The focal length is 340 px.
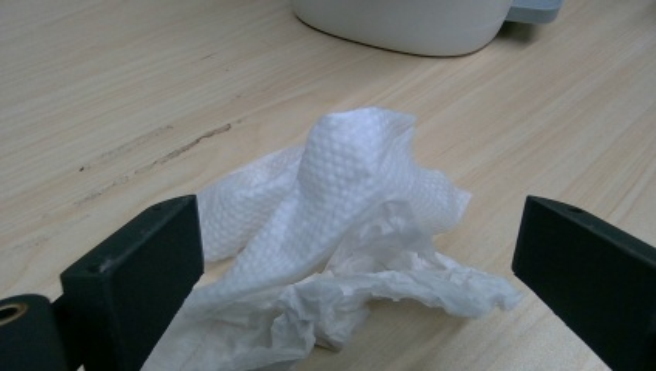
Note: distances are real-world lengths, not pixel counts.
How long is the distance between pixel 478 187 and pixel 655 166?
9.9cm

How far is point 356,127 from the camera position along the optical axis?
116 mm

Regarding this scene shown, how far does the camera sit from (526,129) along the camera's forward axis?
0.202 m

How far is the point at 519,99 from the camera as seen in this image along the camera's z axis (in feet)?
0.717

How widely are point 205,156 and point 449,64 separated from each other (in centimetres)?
18.2

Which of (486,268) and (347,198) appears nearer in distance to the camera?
(347,198)

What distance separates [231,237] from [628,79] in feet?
0.906

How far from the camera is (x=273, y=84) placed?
23.5 cm

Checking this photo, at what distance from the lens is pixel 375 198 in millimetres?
115

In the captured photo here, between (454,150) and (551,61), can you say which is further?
(551,61)

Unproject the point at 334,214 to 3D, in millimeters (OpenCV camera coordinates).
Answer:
(2, 10, 117)

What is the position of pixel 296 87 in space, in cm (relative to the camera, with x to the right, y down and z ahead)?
(-2.2, -6.8, 23.2)

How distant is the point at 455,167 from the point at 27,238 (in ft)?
0.736

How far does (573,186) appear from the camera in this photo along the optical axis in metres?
0.176

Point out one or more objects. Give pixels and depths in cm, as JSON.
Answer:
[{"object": "towel", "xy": [348, 238], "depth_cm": 12.2}, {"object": "faint dark scuff", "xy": [158, 161], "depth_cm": 19.4}]

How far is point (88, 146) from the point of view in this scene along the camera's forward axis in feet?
0.668

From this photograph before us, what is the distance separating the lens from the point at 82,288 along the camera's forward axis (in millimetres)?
56

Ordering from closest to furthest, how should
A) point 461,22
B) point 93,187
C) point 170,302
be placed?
point 170,302 < point 93,187 < point 461,22
